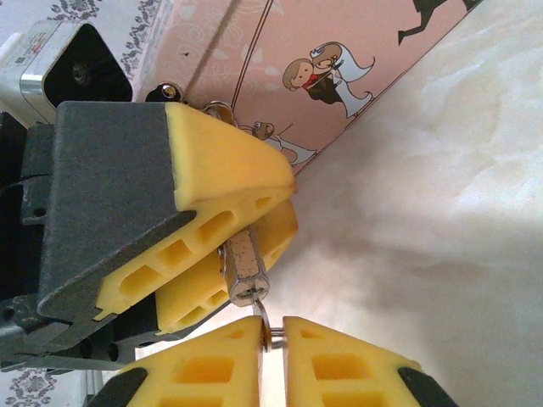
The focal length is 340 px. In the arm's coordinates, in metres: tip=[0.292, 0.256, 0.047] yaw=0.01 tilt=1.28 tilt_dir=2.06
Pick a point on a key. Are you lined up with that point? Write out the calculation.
Key: pixel (269, 335)
Going straight down, the gripper lands at: (273, 333)
Offset right in the image ≈ 0.000 m
Offset up in the image ≈ -0.001 m
Image right, in the arm's axes = (cos(yaw), sin(yaw)) = (cos(0.01), sin(0.01)) = (1.000, 0.010)
Image up, in the arm's axes = (-sin(yaw), cos(yaw)) = (-0.010, 1.000)
Move = offset right × image right + offset up × image up = 0.000 × (1.000, 0.010) + (-0.001) × (-0.010, 1.000) = (0.000, -0.001) m
Target = tip + move = (0.292, 0.256) + (0.000, -0.001) = (0.292, 0.255) m
Length of the move = √(0.000² + (-0.001)²) = 0.001 m
Lined up (within 0.02 m)? 0.001 < 0.02, so yes
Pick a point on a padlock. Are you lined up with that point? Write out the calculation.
Padlock: pixel (242, 264)
Going straight down, the gripper lands at: (273, 333)
Offset right in the image ≈ 0.003 m
Offset up in the image ≈ 0.017 m
Image right, in the arm's axes = (cos(yaw), sin(yaw)) = (cos(0.01), sin(0.01)) = (1.000, 0.010)
Image up, in the arm's axes = (-sin(yaw), cos(yaw)) = (-0.010, 1.000)
Move = offset right × image right + offset up × image up = 0.003 × (1.000, 0.010) + 0.017 × (-0.010, 1.000) = (0.003, 0.017) m
Target = tip + move = (0.292, 0.256) + (0.003, 0.017) = (0.295, 0.273) m
Length of the move = √(0.003² + 0.017²) = 0.017 m
Lined up (within 0.02 m)? 0.017 < 0.02, so yes
